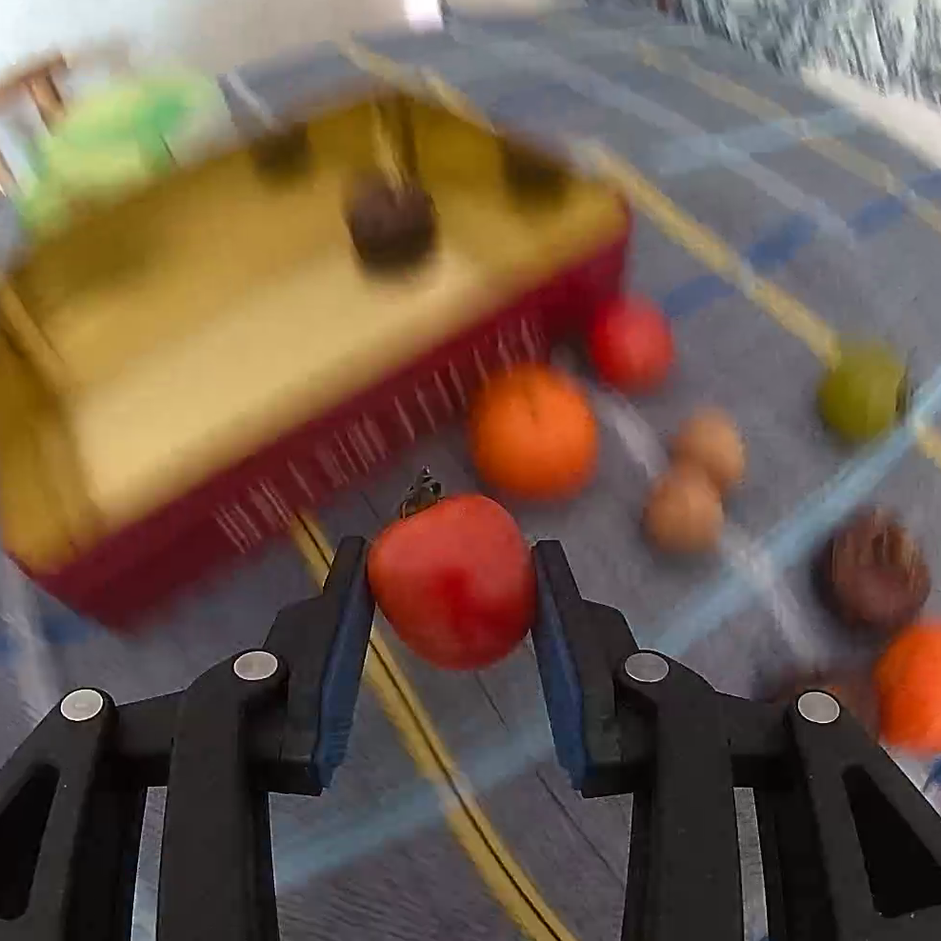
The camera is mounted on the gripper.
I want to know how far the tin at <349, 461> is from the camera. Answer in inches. It's roughly 6.9 in from the lens.
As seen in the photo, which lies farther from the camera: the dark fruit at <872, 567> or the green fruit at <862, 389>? The more distant is the green fruit.
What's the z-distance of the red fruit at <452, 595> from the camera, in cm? 9.6 cm.
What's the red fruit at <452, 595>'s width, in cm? Around 2.9 cm, I'd say.
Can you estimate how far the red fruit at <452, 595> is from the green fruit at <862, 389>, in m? Roughly 0.161 m in a straight line.
